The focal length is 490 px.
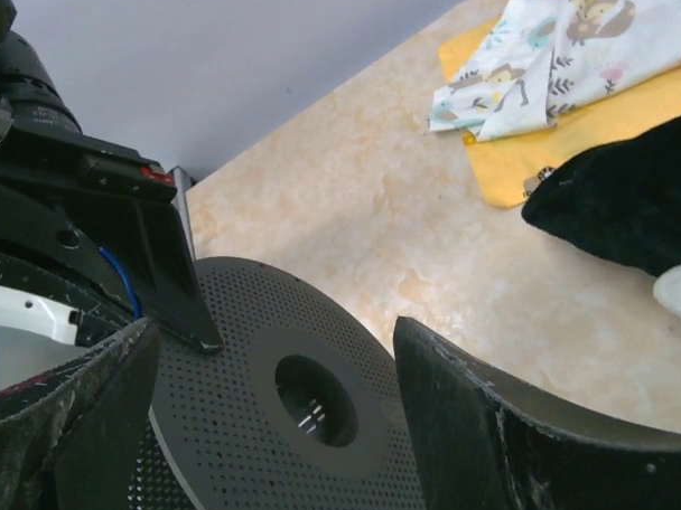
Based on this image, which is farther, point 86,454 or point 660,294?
point 660,294

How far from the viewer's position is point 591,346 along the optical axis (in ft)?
1.29

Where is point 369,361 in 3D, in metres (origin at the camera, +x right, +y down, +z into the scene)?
(0.016, 0.063, 0.286)

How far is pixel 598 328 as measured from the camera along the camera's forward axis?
15.62 inches

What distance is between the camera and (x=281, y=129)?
0.68m

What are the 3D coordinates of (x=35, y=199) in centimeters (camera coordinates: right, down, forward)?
(-12.3, -2.2, 18.3)

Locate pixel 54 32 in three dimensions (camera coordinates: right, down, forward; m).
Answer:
(-0.343, -0.267, 0.545)

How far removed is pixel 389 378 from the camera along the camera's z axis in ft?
0.95

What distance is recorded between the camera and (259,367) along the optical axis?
0.752ft

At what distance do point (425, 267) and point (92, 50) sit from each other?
0.48m

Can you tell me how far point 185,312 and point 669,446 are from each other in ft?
0.64

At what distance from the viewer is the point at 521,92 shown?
0.49m

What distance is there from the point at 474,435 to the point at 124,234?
18.4cm

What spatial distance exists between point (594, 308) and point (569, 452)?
38.3cm

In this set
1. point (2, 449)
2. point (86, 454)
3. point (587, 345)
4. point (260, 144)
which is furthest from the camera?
point (260, 144)

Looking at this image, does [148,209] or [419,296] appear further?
[419,296]

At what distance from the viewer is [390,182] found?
55.2cm

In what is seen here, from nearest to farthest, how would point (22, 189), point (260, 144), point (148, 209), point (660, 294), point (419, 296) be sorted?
point (22, 189)
point (148, 209)
point (660, 294)
point (419, 296)
point (260, 144)

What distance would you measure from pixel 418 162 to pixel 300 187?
151 millimetres

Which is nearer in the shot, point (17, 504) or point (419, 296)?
point (17, 504)

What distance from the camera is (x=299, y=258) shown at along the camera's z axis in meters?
0.56

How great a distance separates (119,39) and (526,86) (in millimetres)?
475

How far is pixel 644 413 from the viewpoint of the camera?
36.0 cm
